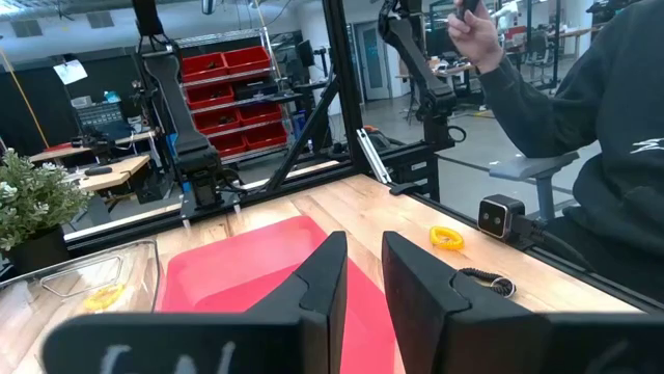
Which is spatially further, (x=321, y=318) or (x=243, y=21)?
(x=243, y=21)

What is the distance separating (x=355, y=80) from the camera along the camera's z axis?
0.794 metres

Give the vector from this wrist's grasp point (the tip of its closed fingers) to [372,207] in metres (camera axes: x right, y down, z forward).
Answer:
(0.062, 0.013, 0.526)

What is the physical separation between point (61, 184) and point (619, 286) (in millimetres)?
821

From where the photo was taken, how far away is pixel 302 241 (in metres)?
0.482

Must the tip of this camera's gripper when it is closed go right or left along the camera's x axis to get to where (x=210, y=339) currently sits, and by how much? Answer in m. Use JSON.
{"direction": "left", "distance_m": 0.023}

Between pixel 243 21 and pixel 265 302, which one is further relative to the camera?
pixel 243 21

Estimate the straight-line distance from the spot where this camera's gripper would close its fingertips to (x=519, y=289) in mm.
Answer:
319

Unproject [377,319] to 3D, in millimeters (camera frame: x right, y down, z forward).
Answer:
(37, 114, 297)

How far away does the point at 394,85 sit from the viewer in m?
4.486

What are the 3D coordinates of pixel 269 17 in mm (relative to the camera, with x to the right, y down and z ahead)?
(-768, -2027, 3919)

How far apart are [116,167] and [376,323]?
2452 millimetres

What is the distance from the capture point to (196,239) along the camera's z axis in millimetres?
644

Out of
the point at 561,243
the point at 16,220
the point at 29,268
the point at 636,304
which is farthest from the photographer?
the point at 29,268

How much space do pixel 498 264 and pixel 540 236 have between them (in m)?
0.064

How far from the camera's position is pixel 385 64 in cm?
440.0

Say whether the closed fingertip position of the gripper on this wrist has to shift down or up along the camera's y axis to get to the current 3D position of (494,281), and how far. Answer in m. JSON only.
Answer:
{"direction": "down", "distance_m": 0.079}

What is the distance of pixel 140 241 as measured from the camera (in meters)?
0.678

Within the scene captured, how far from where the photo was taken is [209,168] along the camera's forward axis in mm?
713

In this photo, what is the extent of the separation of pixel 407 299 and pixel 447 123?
35.12 inches

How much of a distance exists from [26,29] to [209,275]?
5007 mm

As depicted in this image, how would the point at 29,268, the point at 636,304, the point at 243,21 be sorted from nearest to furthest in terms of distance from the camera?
the point at 636,304 < the point at 29,268 < the point at 243,21

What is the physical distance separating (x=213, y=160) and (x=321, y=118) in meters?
0.253

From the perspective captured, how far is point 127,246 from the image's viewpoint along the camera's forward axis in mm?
664

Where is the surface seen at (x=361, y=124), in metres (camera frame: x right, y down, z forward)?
(0.065, -0.161, 0.819)

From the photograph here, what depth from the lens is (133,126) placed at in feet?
11.957

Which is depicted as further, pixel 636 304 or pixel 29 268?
pixel 29 268
